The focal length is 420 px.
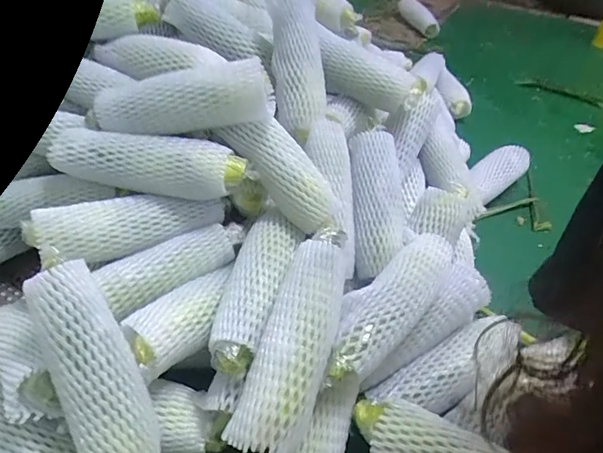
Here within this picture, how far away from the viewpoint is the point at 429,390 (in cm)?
47.9

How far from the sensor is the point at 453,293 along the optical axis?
0.515 meters

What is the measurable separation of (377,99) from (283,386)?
0.429 metres

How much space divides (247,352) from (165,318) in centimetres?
9.0

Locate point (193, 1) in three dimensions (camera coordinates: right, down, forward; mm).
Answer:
(-144, -299, 564)

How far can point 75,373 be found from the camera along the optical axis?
0.367m

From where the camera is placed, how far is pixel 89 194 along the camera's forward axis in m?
0.531

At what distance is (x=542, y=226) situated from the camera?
770mm

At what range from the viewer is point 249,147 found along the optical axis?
517 mm

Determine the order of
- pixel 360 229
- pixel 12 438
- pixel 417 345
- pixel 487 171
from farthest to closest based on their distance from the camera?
1. pixel 487 171
2. pixel 360 229
3. pixel 417 345
4. pixel 12 438

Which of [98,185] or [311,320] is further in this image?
[98,185]

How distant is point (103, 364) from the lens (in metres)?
0.374

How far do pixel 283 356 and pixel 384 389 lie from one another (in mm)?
162

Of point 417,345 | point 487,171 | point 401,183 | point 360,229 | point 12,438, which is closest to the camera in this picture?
point 12,438

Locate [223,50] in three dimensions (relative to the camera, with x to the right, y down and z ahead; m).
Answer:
(-0.110, -0.250, 0.601)

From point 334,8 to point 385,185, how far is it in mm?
352

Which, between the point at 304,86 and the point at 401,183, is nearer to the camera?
the point at 304,86

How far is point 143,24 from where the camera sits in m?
0.606

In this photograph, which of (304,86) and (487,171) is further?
(487,171)

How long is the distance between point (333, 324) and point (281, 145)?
0.732 feet

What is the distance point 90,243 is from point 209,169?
0.499 ft

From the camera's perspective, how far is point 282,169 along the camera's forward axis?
1.650ft

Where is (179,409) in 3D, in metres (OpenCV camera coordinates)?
(-0.126, 0.190, 0.440)
